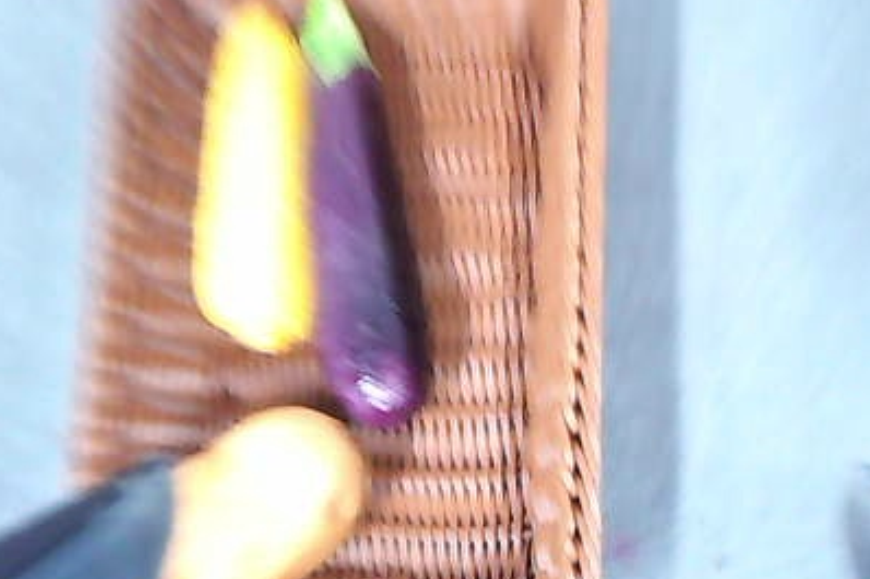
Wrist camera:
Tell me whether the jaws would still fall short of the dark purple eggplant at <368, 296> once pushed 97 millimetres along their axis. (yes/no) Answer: yes
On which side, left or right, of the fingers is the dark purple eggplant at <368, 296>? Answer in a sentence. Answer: In this image, the dark purple eggplant at <368, 296> sits on the gripper's left.
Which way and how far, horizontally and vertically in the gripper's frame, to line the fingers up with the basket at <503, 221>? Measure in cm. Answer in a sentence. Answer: To line the gripper up with the basket at <503, 221> in its own frame, it should move 0.9 centimetres left and 4.3 centimetres down.
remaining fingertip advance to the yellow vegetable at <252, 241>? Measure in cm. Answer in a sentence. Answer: The along-axis distance from the fingertips to the yellow vegetable at <252, 241> works out to 23.5 centimetres.
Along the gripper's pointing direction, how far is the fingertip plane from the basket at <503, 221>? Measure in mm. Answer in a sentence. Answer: Depth-wise, along the approach, the basket at <503, 221> lies in front of the fingers by 263 millimetres.
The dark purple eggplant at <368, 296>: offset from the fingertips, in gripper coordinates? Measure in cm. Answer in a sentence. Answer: Measured from the fingertips in gripper coordinates, the dark purple eggplant at <368, 296> lies 5.8 centimetres left, 5.8 centimetres down and 21.8 centimetres forward.
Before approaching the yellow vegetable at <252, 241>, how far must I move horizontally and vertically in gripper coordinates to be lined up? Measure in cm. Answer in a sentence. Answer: To line the gripper up with the yellow vegetable at <252, 241> in its own frame, it should move 10.2 centimetres left and 4.2 centimetres down.
